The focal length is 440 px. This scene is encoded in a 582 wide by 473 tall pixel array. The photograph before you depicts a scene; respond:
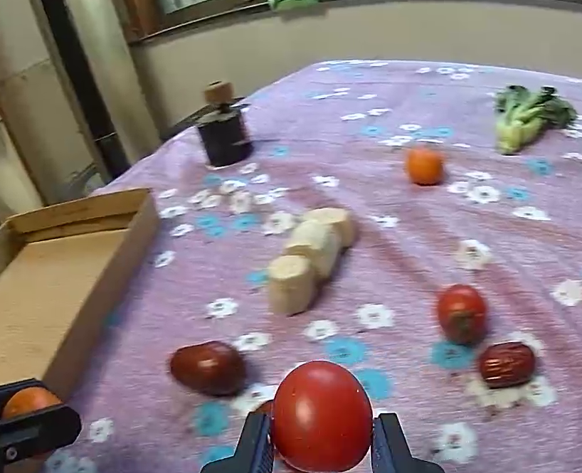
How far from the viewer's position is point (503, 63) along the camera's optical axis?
3.742ft

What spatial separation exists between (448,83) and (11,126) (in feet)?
6.534

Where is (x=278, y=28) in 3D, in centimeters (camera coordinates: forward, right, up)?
(154.3, -5.7, 80.3)

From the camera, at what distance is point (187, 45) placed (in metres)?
1.847

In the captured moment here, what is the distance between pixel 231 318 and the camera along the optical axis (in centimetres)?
27.8

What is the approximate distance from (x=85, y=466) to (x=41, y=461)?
0.036m

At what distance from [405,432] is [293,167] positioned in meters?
0.295

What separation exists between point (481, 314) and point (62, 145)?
2.370 metres

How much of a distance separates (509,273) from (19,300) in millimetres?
405

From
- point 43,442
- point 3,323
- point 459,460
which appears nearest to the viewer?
point 43,442

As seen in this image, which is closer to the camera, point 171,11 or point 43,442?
point 43,442

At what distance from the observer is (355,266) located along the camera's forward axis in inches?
11.37

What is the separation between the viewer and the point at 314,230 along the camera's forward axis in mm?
282

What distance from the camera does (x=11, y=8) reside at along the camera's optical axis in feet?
5.259

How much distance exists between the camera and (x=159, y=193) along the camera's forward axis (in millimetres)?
474

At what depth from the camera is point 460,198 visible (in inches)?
12.80

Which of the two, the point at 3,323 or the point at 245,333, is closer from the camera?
the point at 245,333

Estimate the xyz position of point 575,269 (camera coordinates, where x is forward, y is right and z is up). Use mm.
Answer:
(232, 176, -14)

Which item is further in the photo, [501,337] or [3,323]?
[3,323]

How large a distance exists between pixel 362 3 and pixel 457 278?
1332mm

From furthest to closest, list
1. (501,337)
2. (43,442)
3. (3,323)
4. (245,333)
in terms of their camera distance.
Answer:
(3,323) → (245,333) → (501,337) → (43,442)

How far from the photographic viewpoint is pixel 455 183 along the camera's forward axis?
1.139 ft

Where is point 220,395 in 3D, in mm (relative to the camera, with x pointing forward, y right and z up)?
(223, -39, -84)
